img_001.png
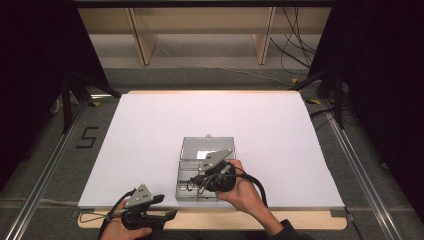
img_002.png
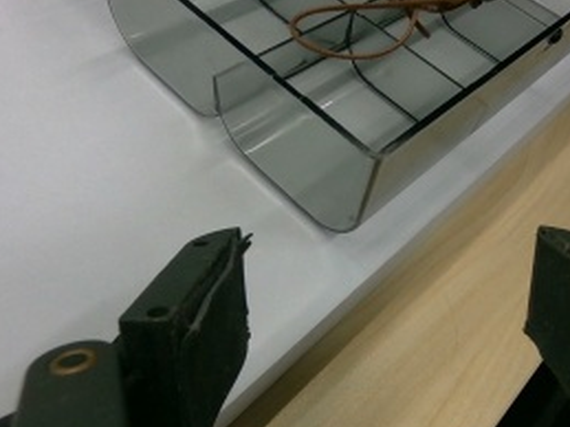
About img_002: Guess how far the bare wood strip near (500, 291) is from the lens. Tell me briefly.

Roughly 164 mm from the viewpoint.

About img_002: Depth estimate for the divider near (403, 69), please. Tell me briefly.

Its depth is about 194 mm.

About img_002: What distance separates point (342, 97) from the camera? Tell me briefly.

Estimated at 183 mm.

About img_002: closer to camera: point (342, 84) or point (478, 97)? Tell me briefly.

Closer: point (478, 97)

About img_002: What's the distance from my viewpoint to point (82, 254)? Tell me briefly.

Its depth is about 144 mm.

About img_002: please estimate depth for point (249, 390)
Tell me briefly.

I'd estimate 126 mm.

